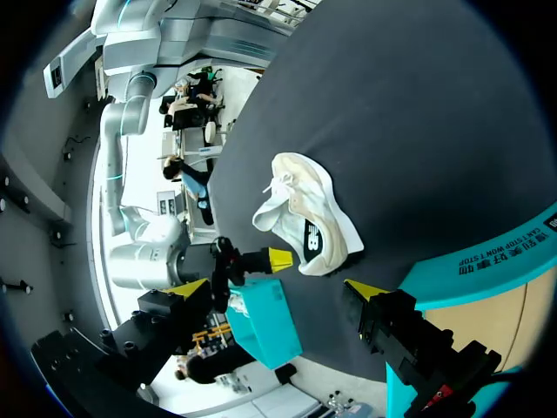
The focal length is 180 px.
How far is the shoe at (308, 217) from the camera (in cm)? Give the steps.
Actual size ≈ 19.5 cm
Edge pixels: (272, 180), (346, 255)
Apparent size = √((346 - 272)² + (255 - 180)²) = 105 px
Depth = focal length · actual size / apparent size = 180 · 19.5 / 105 = 33.4 cm
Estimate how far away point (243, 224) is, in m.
0.76
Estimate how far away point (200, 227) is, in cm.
304.5
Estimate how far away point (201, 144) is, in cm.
363.5
